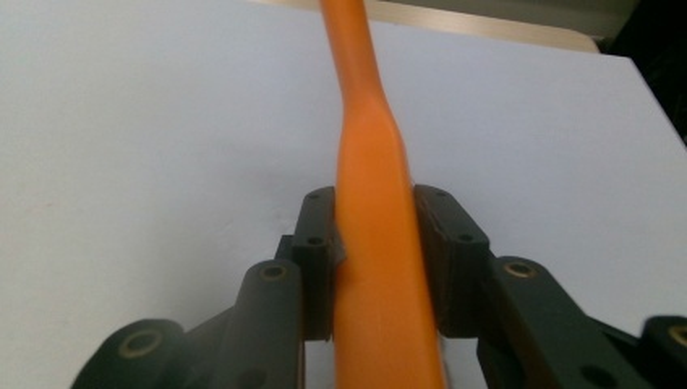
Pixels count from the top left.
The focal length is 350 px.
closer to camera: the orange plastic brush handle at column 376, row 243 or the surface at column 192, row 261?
Pretty sure it's the orange plastic brush handle at column 376, row 243.
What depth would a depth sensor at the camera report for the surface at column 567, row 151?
8.5 inches.
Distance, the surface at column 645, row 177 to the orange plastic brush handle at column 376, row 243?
8.2 inches
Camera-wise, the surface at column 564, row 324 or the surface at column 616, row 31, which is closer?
It's the surface at column 564, row 324.
